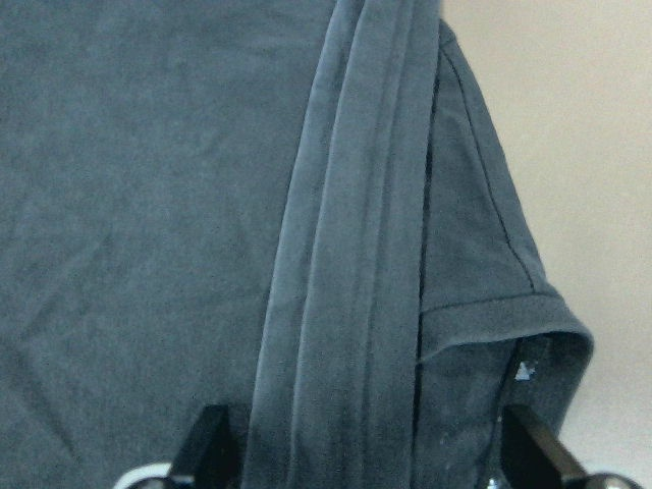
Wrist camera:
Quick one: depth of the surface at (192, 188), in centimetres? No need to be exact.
Maybe 17 cm.
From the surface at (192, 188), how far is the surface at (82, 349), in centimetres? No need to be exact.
It comes to 7 cm.
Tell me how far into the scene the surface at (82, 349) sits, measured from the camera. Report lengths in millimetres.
Its depth is about 150 mm.
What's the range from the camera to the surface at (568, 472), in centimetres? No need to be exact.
Estimated at 11 cm.
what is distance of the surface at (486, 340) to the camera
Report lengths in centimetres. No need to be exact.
About 17 cm.
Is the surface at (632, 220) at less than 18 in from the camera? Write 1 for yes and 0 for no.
1
